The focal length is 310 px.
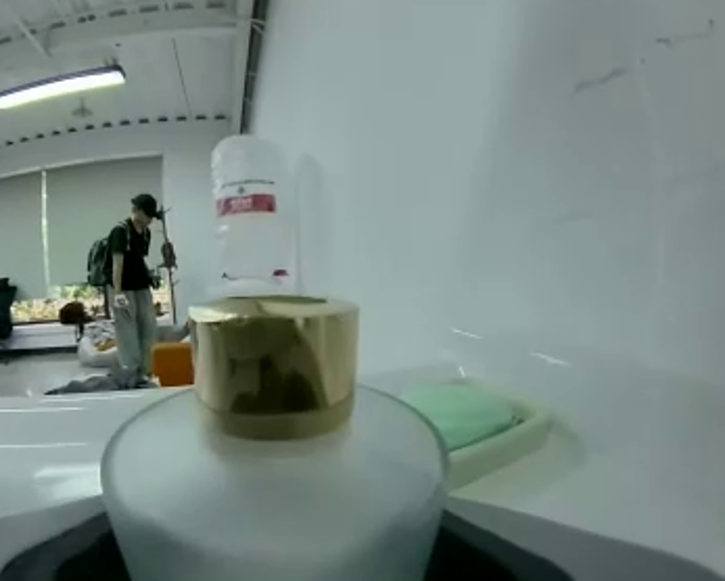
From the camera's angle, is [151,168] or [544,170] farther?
[151,168]

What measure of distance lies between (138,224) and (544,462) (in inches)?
110.55

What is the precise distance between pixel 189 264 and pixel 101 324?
1321 millimetres

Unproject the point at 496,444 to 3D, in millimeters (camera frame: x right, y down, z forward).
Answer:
(76, 80, 161)

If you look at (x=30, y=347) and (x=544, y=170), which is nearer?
(x=544, y=170)

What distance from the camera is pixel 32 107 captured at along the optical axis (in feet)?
6.558

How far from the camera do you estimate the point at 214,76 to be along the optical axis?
8.681 ft

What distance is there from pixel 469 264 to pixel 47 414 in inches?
15.69

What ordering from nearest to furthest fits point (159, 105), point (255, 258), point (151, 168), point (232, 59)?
point (255, 258)
point (232, 59)
point (159, 105)
point (151, 168)

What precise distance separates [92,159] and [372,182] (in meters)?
4.235

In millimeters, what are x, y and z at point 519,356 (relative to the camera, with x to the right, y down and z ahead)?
(139, 54, 273)

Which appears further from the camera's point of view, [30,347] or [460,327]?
[30,347]

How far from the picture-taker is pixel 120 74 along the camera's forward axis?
1769 millimetres

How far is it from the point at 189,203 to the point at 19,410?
3901mm

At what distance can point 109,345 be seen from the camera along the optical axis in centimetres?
259.7

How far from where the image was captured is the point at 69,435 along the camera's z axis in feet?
0.429

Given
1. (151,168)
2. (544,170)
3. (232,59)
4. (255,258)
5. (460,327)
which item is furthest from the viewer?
(151,168)

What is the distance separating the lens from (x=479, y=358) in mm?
319

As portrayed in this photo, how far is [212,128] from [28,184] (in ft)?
8.260

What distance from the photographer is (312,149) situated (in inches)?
36.02

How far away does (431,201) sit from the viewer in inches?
15.79

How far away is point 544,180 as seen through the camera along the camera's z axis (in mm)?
253

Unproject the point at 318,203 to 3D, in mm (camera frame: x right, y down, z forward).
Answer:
(-114, -240, 862)
